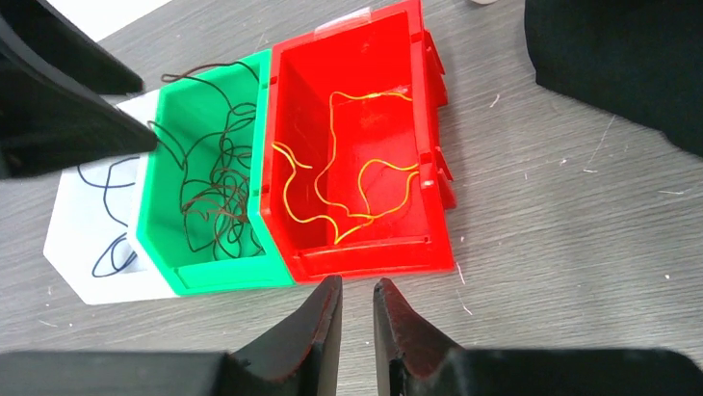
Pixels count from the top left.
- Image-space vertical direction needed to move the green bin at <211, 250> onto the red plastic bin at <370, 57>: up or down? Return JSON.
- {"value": "up"}
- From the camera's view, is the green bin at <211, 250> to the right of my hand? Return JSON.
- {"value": false}
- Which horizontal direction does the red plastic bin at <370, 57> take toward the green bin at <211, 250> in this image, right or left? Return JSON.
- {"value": "left"}
